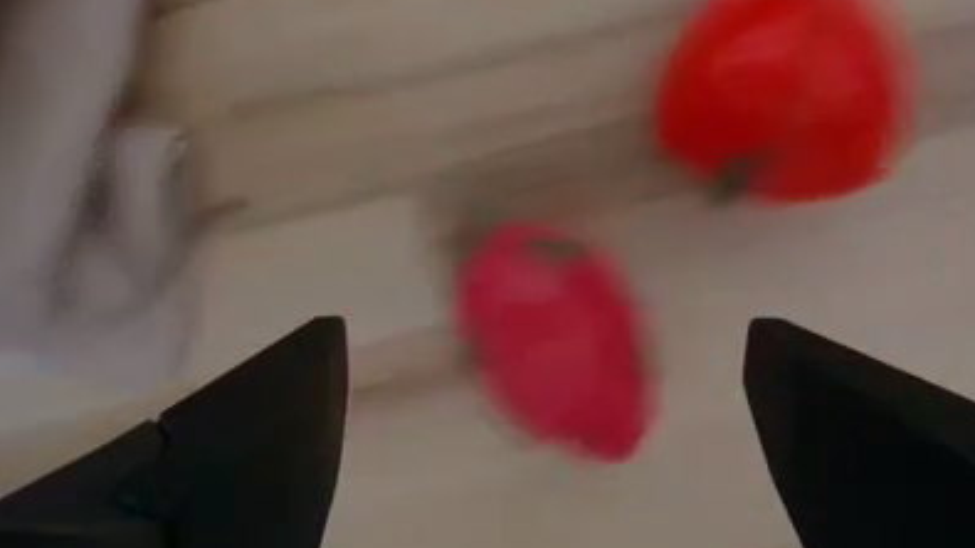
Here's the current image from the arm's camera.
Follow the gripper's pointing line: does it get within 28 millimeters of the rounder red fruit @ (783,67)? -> Nope
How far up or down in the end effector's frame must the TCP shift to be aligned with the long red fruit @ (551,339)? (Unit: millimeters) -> Shift 38 millimeters down.
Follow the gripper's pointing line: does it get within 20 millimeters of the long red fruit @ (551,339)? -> Nope
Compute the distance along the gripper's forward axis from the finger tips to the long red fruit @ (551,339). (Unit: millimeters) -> Estimated 78 millimeters.
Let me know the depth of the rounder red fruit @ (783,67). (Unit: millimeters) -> It's roughly 173 millimeters from the lens.
